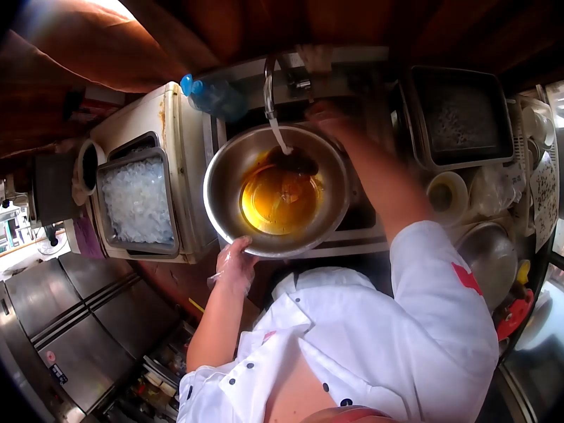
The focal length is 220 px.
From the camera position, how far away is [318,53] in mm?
433

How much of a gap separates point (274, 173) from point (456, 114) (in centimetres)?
61.2

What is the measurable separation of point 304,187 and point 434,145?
16.29 inches

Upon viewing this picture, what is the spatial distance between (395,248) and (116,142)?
33.77 inches

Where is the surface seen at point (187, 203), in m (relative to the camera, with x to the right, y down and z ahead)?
(-0.301, -0.024, 0.639)

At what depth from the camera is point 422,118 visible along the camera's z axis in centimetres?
40.5

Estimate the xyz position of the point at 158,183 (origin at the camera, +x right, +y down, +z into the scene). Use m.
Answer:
(-0.339, -0.074, 0.523)

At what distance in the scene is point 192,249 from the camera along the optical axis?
2.088 feet

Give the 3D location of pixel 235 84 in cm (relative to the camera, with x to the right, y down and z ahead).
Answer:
(-14.0, -36.6, 54.2)

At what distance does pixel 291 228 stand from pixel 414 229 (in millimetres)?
413

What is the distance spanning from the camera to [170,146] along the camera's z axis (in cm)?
57.4

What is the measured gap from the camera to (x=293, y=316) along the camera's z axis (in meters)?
0.376

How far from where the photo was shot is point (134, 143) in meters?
0.554

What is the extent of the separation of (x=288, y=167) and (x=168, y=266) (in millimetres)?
1714

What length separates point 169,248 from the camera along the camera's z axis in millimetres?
556

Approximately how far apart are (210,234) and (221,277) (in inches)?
13.17

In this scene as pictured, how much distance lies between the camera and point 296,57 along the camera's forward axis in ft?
1.518

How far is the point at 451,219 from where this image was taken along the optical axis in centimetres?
50.9
